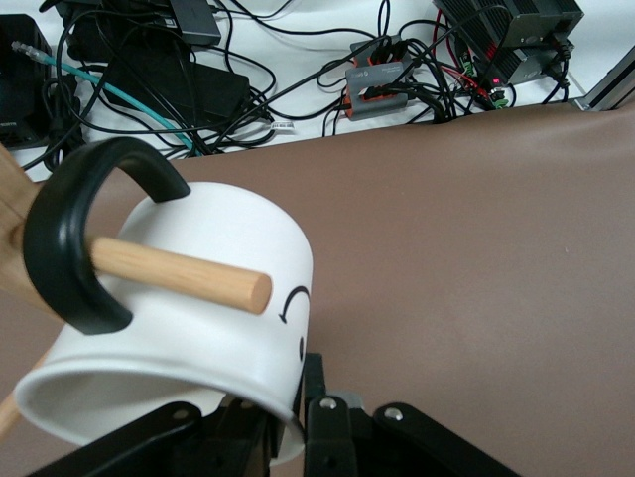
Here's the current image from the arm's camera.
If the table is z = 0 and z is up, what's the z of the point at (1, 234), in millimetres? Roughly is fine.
312 millimetres

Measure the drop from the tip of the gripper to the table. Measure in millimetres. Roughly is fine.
244 millimetres

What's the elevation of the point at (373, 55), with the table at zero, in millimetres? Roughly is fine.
32 millimetres

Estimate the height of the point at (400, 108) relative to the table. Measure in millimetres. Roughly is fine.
0 millimetres

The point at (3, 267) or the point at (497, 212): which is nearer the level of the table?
The point at (497, 212)

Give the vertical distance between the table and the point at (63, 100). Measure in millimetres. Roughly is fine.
25 millimetres

